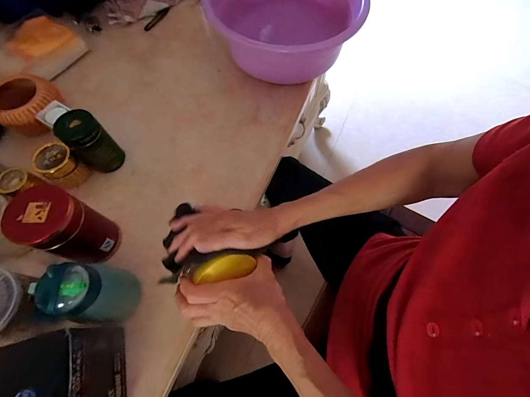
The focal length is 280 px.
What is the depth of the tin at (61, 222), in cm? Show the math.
Edges: (5, 206), (121, 240)
Real span ~ 17.7 cm
Apparent span = sqrt((121 - 5)**2 + (240 - 206)**2) = 121 px
Depth = focal length * real span / apparent span = 280 * 17.7 / 121 = 41.0 cm
